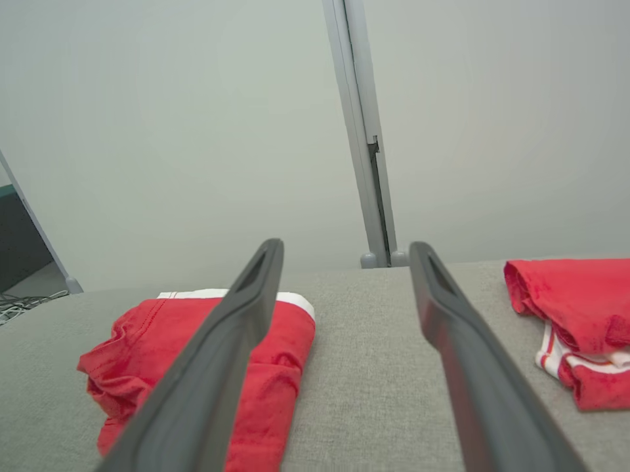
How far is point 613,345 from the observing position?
0.20m

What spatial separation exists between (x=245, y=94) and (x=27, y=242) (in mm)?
1981

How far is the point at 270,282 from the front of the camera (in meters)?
0.09

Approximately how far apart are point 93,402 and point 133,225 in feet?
2.22

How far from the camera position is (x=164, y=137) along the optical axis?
76.1cm

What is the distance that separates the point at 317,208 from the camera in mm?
722

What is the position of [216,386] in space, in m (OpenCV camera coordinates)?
(-0.019, 0.029, 0.065)

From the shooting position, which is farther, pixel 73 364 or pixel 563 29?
pixel 563 29

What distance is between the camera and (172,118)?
28.93 inches

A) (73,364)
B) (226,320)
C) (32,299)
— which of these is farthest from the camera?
(32,299)

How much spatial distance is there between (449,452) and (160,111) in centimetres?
80.3

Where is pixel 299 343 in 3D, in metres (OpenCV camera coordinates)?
(-0.013, 0.091, 0.274)

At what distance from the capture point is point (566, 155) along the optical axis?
52.5cm

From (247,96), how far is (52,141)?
1.853 feet

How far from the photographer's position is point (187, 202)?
0.82 meters

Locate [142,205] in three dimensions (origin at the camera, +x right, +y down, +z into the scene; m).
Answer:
(-0.442, -0.079, 0.867)

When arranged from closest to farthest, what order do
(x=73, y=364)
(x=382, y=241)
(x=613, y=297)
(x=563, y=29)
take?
(x=613, y=297)
(x=73, y=364)
(x=563, y=29)
(x=382, y=241)

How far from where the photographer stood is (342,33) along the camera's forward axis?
563 millimetres

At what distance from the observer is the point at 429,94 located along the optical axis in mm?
556

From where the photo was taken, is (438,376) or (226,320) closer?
(226,320)

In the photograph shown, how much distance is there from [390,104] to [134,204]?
0.69m

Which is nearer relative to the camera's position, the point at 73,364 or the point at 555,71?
the point at 73,364

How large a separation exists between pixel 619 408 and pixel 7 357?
657 millimetres
